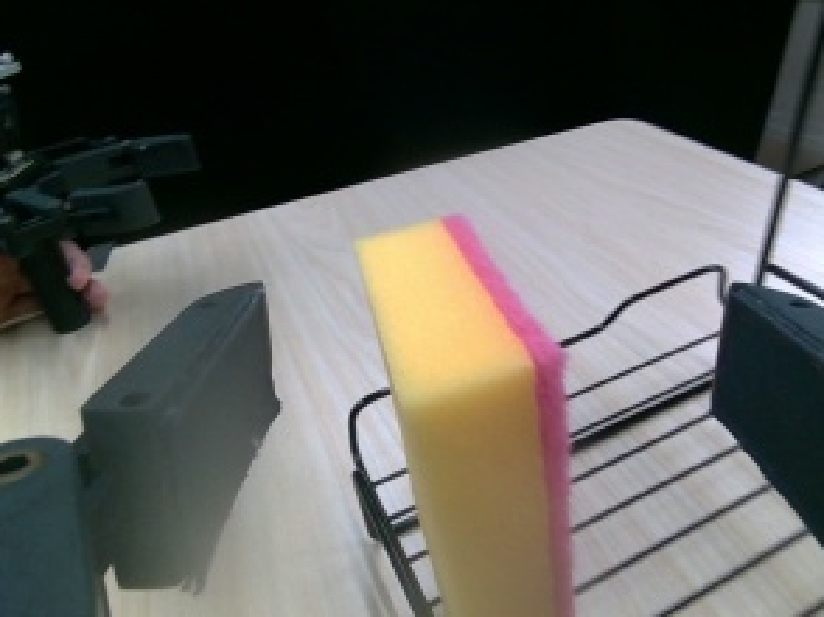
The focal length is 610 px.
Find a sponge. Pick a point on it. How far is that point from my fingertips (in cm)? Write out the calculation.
Where the fingertips would meet: at (487, 315), depth: about 11.2 cm
Sponge: at (463, 422), depth: about 10.9 cm
Ahead = object depth - fingertip depth = 10.9 - 11.2 = -0.3 cm
Right of the fingertips: about -0.4 cm
Down from the fingertips: about 1.9 cm
Distance = sqrt(ahead^2 + right^2 + down^2) = sqrt((-0.3)^2 + (-0.4)^2 + 1.9^2) = 2.0 cm
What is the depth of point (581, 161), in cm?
54.8
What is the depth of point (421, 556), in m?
0.234
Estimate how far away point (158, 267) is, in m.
0.459
